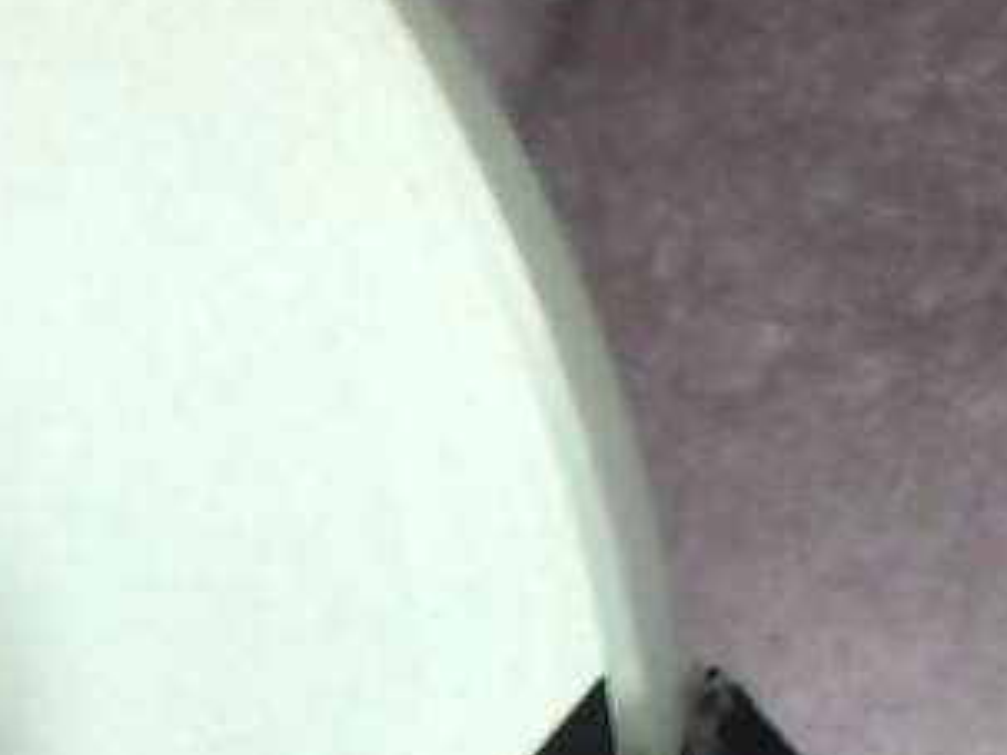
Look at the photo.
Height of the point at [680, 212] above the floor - 0.00 meters.
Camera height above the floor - 0.30 meters.
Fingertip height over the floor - 0.18 meters.
